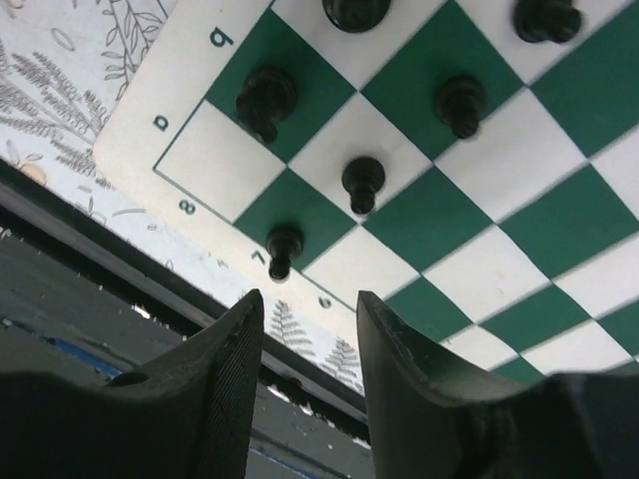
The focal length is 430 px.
* **gripper approach offset of the small black pawn at [363, 175]:** 3.3 cm
* **the board at [540, 243] camera depth:** 16.8 cm
* **the board at [540, 243] left/right of gripper:** Right
